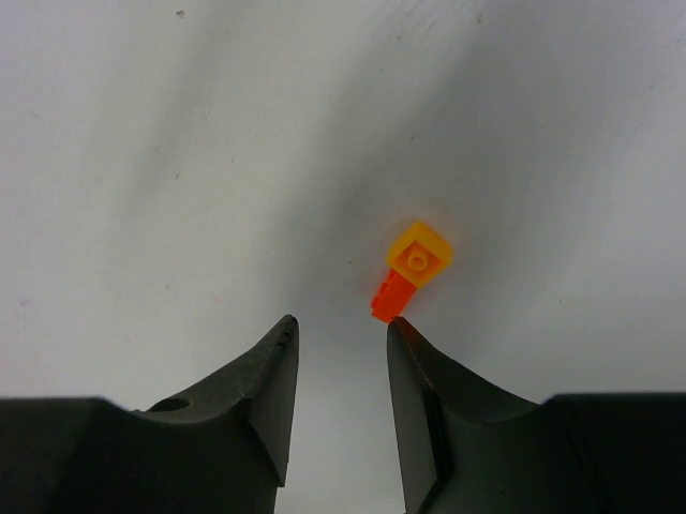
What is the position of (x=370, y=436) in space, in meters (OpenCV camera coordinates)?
(0.012, 0.094, 0.225)

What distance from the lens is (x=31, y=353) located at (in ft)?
0.883

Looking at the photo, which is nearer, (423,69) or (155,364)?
(423,69)

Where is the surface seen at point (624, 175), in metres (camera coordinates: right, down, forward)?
(0.078, -0.024, 0.118)

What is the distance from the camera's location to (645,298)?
0.451ft

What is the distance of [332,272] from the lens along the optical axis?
16.6 cm

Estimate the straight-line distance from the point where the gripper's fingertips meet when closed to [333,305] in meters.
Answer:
0.028

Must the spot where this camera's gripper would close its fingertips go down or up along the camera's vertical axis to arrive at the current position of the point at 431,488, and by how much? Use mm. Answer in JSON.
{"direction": "down", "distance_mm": 18}

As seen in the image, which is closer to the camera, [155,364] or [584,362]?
[584,362]

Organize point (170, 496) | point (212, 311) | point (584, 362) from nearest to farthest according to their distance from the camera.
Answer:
point (170, 496), point (584, 362), point (212, 311)

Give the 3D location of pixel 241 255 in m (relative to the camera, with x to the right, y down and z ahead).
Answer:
(-0.044, -0.002, 0.173)

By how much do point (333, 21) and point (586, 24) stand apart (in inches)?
2.50

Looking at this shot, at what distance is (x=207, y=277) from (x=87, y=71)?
8.9cm

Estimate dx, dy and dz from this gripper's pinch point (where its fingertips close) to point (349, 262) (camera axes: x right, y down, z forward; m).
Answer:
(0.003, -0.022, 0.012)

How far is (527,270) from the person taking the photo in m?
0.143

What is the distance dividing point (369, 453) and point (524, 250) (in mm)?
154

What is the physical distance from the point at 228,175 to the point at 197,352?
4.38 inches

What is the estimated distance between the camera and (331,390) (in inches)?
8.27

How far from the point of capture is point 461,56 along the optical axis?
0.365ft

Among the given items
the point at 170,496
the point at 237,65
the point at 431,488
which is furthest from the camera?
the point at 237,65

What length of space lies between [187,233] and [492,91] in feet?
0.416

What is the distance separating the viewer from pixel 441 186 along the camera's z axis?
134 mm

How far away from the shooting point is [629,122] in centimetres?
11.0

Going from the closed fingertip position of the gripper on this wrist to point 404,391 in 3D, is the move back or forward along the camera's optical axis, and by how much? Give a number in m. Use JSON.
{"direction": "back", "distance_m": 0.041}

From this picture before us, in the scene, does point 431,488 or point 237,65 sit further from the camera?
point 237,65

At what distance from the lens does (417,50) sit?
11.3cm

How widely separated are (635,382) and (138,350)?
239 mm
